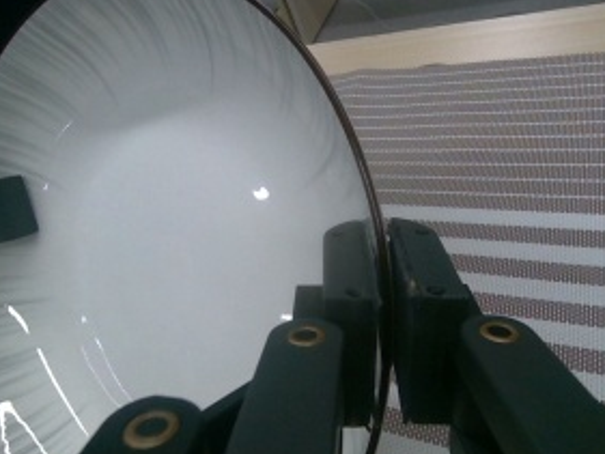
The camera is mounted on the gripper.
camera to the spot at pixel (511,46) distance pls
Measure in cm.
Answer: 36.1 cm
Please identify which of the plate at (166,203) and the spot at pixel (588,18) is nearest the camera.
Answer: the plate at (166,203)
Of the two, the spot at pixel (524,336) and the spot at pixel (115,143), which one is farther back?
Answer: the spot at pixel (115,143)
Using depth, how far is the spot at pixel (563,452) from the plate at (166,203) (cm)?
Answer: 15.5 cm
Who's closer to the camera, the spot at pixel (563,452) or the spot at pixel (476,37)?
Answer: the spot at pixel (563,452)
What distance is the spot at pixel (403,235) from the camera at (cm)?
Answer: 9.5 cm
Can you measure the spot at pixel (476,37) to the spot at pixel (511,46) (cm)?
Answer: 3.5 cm
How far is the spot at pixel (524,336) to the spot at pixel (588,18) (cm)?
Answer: 38.7 cm
